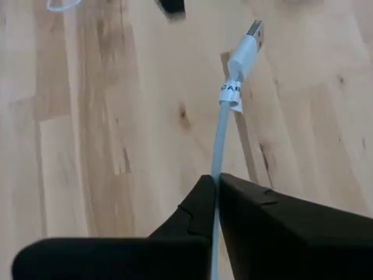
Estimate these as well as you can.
### Check whether the point at (230, 182) lies at a greater depth than the point at (82, 255). (yes/no)
yes

### For the log: distance between the point at (287, 61) and the point at (103, 172)? Roughly is fine.
9 inches

### For this image, determine the depth of the point at (103, 172). Roughly is fine.
10 inches

### Which one is farther, camera-wise: the point at (287, 61) or the point at (33, 58)?
the point at (33, 58)

### Tell me how much more distant the point at (1, 267) is than the point at (364, 165). Roughly is fine.
2 inches

